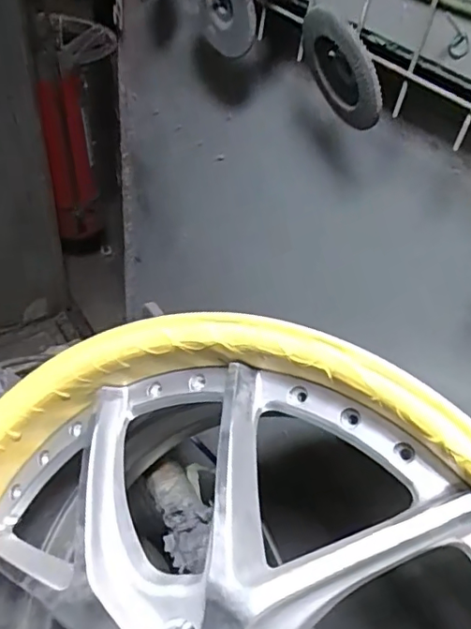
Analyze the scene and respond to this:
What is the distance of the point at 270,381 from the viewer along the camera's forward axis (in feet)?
1.29

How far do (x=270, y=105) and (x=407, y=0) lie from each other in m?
0.23

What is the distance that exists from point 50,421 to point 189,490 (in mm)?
209

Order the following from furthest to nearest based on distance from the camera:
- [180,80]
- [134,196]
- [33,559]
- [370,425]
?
[134,196] > [180,80] > [33,559] > [370,425]

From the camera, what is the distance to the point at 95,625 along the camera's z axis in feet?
1.17

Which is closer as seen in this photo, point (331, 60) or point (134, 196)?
point (331, 60)

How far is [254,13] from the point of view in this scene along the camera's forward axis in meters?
0.49

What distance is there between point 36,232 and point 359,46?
123.8 centimetres

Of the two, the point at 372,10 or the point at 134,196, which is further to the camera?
the point at 134,196

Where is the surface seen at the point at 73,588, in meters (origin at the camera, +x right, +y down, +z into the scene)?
(-0.108, 0.182, 0.358)

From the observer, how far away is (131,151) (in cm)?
84.8

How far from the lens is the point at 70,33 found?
1.89 meters

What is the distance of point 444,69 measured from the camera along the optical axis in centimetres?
37.5

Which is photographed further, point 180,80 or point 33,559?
point 180,80

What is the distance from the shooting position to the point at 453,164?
1.448 feet

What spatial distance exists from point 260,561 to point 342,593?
0.05 metres

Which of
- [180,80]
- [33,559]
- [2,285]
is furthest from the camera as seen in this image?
[2,285]

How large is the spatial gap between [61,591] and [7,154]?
1.20 metres

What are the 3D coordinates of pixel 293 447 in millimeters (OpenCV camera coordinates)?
(80, 184, 758)

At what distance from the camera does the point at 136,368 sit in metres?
0.42

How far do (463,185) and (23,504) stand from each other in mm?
447

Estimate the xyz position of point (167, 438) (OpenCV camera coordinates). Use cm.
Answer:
(-6.9, 12.4, 54.1)

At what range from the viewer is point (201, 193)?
2.542 ft
